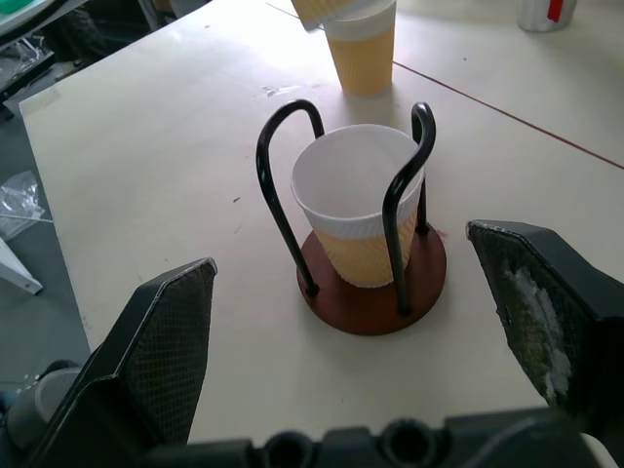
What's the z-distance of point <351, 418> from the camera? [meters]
roughly 0.220 meters
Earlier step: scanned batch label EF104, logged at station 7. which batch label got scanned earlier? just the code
EF104
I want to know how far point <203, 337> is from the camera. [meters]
roughly 0.090 meters
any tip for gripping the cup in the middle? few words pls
grip lightly, don't crush it
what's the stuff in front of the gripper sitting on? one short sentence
It's all on a white tabletop.
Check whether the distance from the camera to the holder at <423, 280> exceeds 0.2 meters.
yes
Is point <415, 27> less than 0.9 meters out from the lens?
yes
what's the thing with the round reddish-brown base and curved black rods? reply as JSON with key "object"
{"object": "cup holder"}
